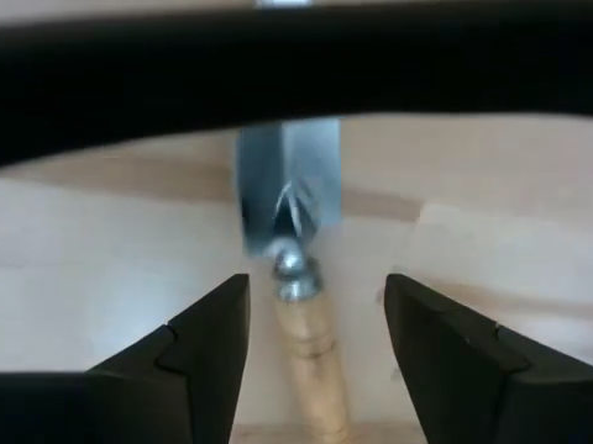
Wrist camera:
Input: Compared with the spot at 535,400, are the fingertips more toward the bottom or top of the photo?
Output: Top
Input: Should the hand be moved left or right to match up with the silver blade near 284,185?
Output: left
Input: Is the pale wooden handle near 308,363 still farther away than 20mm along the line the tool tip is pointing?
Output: Yes
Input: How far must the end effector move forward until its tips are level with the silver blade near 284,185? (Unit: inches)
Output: 0.8
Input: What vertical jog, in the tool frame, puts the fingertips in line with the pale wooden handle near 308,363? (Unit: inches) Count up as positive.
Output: -2.0
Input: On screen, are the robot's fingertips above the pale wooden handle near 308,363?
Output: Yes
